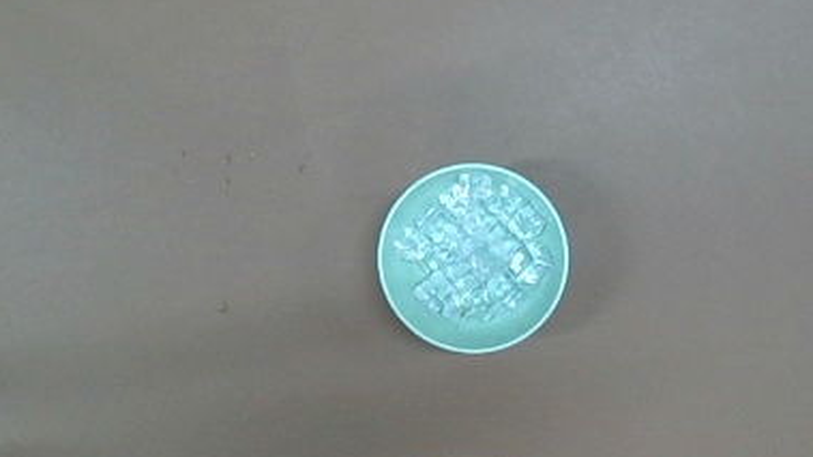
<question>To pick up the green bowl, how wide is it across, in centimeters? Tell me briefly.</question>
<answer>Close to 13.5 cm.</answer>
